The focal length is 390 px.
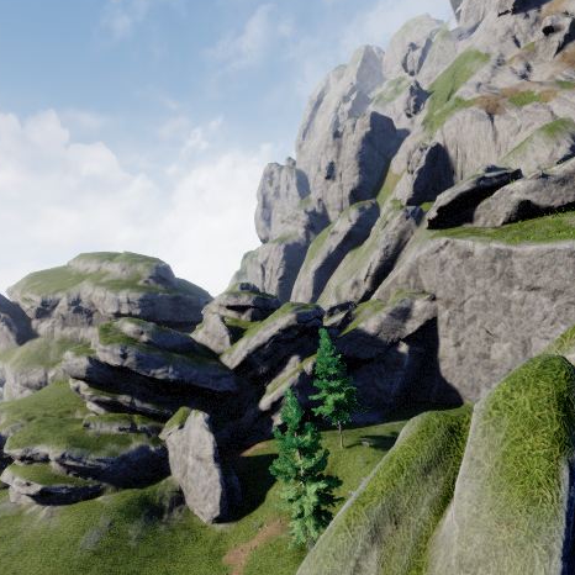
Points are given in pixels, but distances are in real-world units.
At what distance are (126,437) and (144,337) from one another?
10.2 m

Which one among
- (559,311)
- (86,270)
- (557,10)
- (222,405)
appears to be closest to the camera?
(559,311)

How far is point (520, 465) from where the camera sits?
4001mm

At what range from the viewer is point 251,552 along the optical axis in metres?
26.2

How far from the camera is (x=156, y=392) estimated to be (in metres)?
40.6

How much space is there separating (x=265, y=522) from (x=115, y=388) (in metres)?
21.4

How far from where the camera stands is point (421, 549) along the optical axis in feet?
14.5

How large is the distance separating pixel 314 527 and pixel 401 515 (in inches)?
737

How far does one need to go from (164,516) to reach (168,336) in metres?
17.8

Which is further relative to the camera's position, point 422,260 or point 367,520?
point 422,260

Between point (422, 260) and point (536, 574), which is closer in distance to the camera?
point (536, 574)

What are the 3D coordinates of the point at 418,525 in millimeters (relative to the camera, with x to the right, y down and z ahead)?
(1550, 2851, 4618)

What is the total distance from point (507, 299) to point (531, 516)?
37902mm

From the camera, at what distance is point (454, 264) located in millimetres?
41985

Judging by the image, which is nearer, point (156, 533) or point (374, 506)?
point (374, 506)

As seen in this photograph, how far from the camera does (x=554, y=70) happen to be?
2714 inches

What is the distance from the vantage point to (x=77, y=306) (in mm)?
64493

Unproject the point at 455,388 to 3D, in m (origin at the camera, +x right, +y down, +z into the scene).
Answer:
(18.12, 11.20, 43.72)

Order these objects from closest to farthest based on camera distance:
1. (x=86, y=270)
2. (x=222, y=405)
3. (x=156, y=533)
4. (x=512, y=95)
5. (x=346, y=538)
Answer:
(x=346, y=538) < (x=156, y=533) < (x=222, y=405) < (x=512, y=95) < (x=86, y=270)

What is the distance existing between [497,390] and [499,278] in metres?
36.8

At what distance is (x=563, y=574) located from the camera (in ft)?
10.3

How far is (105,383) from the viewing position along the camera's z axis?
131ft

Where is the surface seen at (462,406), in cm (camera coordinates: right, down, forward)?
(1819, 1278, 4221)
